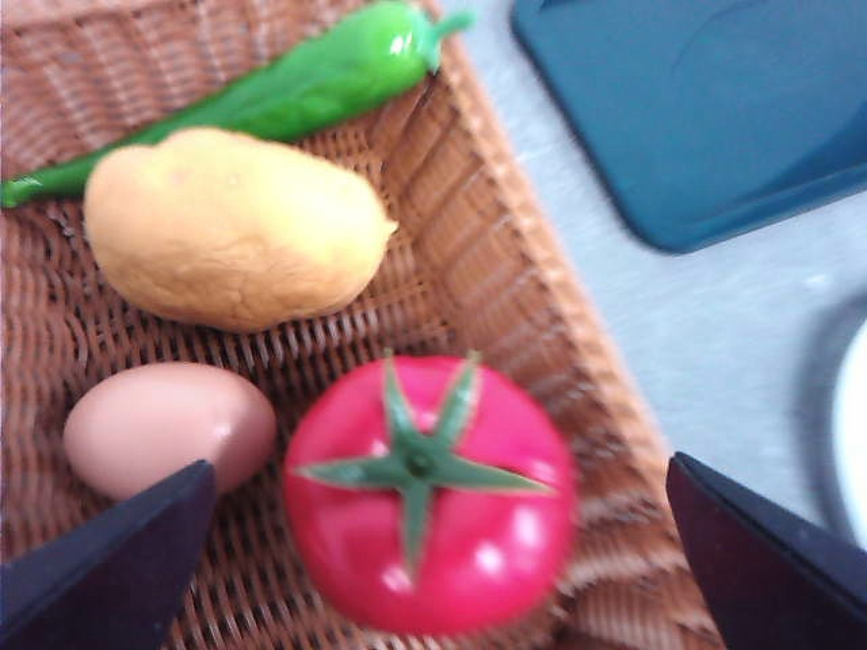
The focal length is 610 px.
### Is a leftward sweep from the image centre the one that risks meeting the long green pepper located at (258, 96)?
Yes.

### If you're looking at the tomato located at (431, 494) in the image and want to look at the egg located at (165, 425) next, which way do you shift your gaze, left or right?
Left.

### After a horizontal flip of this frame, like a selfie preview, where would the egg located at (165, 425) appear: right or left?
Right.

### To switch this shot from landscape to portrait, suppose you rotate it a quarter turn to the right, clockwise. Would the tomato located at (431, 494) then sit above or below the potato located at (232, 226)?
Below.

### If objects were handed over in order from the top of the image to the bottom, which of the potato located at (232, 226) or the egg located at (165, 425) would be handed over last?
The egg.

